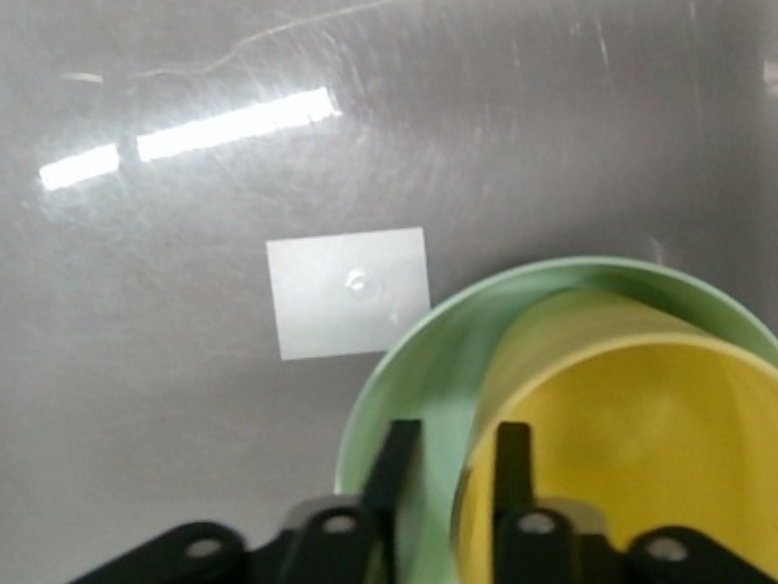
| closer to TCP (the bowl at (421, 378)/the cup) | The bowl. |
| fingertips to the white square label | 3.1 in. |
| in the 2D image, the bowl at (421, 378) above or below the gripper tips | Above. |
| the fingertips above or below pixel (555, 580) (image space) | Above. |
